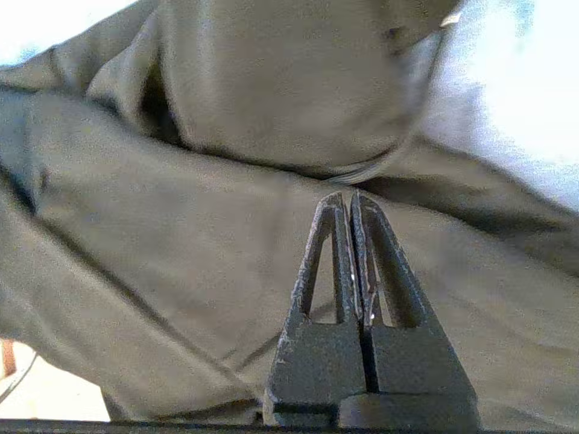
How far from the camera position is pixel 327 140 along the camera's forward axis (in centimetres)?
19.6

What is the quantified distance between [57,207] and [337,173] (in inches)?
9.29

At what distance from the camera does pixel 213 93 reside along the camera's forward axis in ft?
0.64

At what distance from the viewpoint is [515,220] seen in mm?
201

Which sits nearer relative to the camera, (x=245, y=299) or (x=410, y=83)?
(x=410, y=83)

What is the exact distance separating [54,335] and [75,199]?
5.46 inches

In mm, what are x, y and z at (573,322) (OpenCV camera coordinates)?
(134, 50, 174)

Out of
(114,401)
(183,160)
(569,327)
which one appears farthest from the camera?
(114,401)

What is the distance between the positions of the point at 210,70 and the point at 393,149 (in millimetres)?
96

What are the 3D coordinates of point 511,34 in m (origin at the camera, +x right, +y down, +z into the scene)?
(0.116, -0.095, 0.194)

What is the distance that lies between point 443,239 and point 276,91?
116mm

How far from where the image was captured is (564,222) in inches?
7.53

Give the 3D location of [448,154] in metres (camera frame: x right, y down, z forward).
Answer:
(0.083, -0.033, 0.199)

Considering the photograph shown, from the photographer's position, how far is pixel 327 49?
6.18 inches

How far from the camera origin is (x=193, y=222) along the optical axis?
0.27 m

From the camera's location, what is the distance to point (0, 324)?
1.263 ft

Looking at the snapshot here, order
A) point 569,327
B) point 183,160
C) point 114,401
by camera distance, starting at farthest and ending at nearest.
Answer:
point 114,401, point 183,160, point 569,327

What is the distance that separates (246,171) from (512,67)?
0.512ft

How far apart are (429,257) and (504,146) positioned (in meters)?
0.07

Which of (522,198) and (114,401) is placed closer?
(522,198)

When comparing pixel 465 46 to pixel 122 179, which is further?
pixel 122 179

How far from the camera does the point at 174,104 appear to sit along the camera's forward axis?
0.21 metres

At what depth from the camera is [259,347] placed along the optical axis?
0.922 feet
